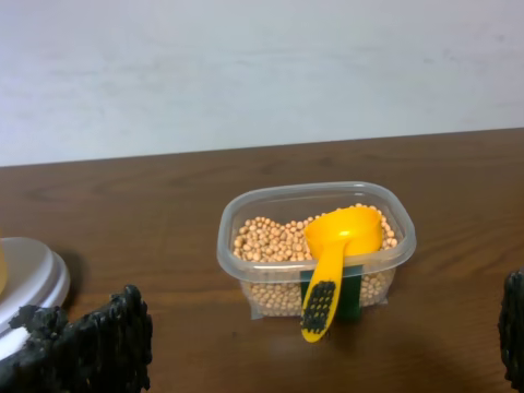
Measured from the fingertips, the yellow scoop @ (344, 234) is 184 millimeters away.
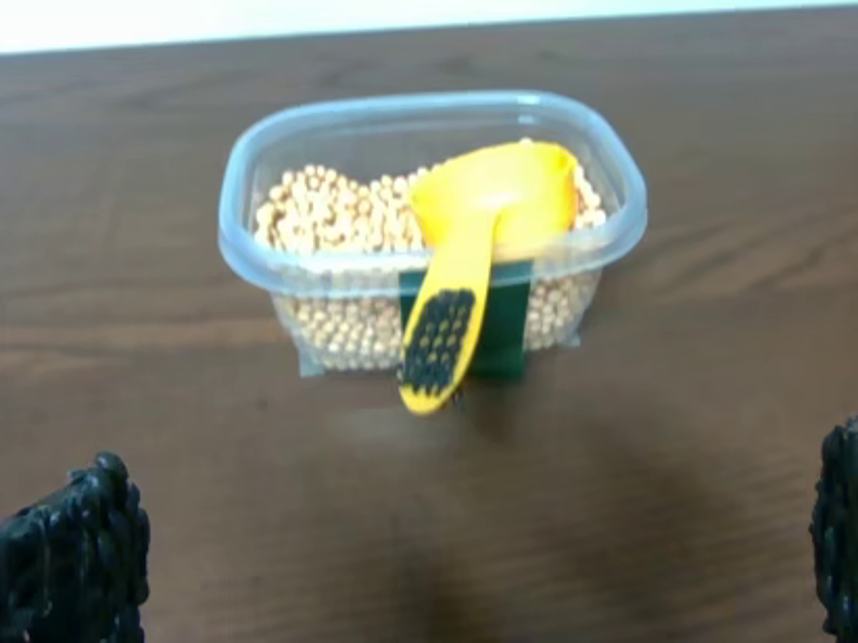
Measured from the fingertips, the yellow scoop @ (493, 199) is 160 millimeters away.
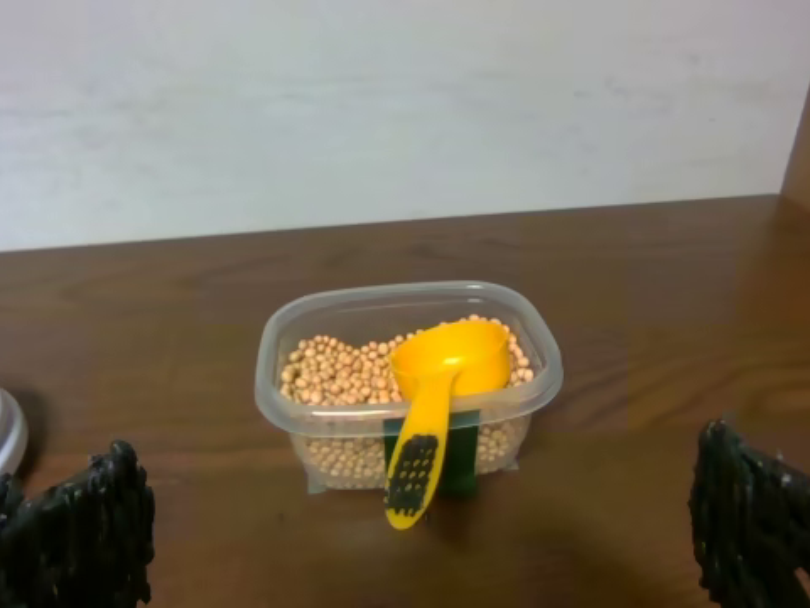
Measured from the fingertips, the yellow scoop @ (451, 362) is 183 millimeters away.
